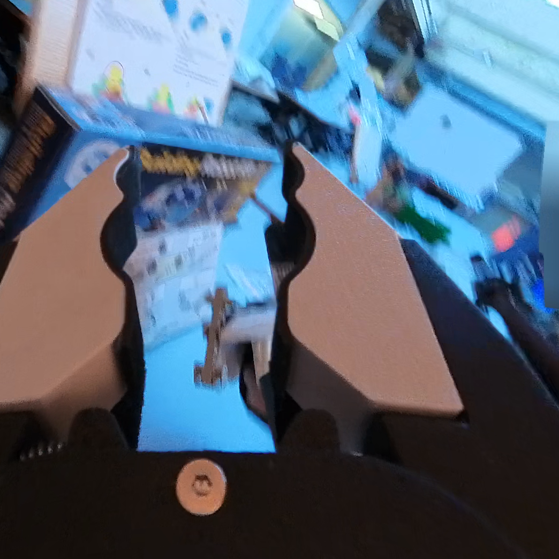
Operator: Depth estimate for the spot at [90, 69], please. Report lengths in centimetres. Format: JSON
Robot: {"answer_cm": 34}
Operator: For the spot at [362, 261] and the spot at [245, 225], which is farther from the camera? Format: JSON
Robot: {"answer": "spot at [245, 225]"}
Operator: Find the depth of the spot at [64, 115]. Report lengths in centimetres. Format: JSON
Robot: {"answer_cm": 24}
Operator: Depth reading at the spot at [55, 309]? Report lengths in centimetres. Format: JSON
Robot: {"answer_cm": 7}
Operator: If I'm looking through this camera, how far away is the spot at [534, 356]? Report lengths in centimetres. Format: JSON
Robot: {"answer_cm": 128}
